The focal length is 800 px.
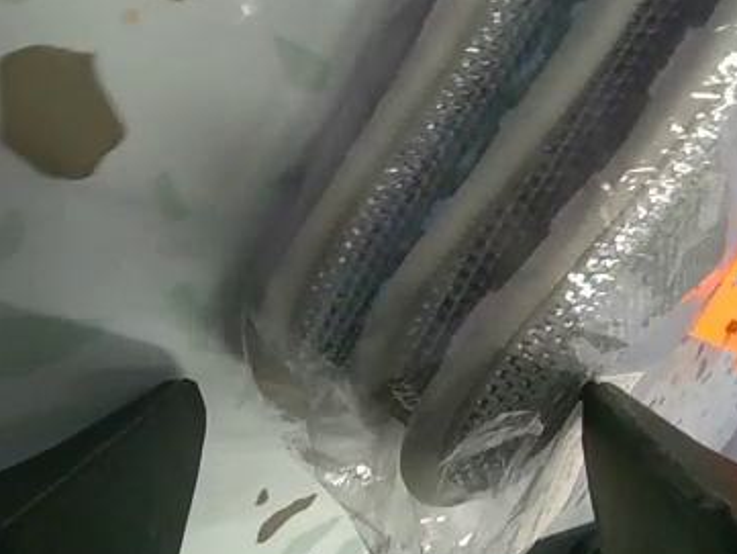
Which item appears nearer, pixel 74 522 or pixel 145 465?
pixel 74 522

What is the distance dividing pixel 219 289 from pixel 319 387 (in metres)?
0.027

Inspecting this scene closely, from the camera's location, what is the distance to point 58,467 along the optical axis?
0.336ft

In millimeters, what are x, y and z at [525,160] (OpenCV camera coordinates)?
(23, -17, 113)

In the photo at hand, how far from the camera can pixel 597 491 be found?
0.132 m

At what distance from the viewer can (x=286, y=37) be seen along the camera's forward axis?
4.84 inches

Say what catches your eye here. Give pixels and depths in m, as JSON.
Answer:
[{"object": "bag", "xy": [584, 131], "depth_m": 0.110}]

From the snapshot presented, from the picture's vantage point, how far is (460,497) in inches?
5.12

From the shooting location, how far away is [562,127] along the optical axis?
11.1cm

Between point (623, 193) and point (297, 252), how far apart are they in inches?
2.07

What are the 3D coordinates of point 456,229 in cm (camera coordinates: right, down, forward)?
(1.3, -0.7, 11.8)

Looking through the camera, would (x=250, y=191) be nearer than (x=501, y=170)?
No

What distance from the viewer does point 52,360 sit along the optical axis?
12.9cm

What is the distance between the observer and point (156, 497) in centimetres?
12.5

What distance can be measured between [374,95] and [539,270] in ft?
0.170

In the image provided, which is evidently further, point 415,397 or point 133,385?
point 133,385

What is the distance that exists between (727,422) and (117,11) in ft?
2.386

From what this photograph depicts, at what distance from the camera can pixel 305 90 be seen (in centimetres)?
13.2
